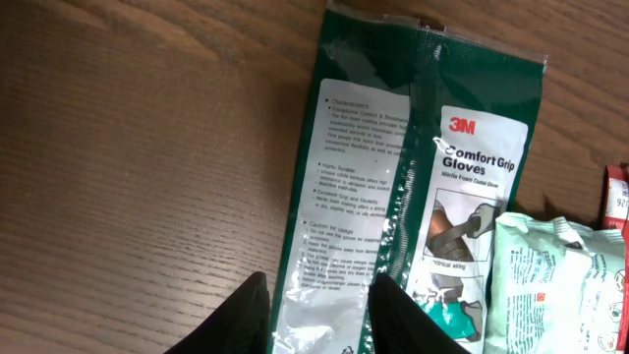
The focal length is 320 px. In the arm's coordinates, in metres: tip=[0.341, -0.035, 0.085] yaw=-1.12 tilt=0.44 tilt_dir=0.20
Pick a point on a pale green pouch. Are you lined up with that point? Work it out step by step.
Pale green pouch: at (557, 283)
Where the gripper would land: (296, 232)
Gap right in the image ~ 0.152 m
Gap up in the image ~ -0.029 m
Image right, in the arm's axes = (cos(yaw), sin(yaw)) = (cos(-1.12), sin(-1.12)) = (0.436, -0.900)
Image up, in the arm's axes = (-sin(yaw), cos(yaw)) = (0.900, 0.436)
Move = gap right * image right + gap up * image up = 0.152 * (0.436, -0.900) + (-0.029) * (0.900, 0.436) = (0.040, -0.149) m
Target = tip + move = (0.341, -0.035) + (0.040, -0.149) = (0.381, -0.184) m
Distance to move = sqrt(0.040**2 + (-0.149)**2) = 0.154 m
Lined up (within 0.02 m)? 0.154 >= 0.02, so no
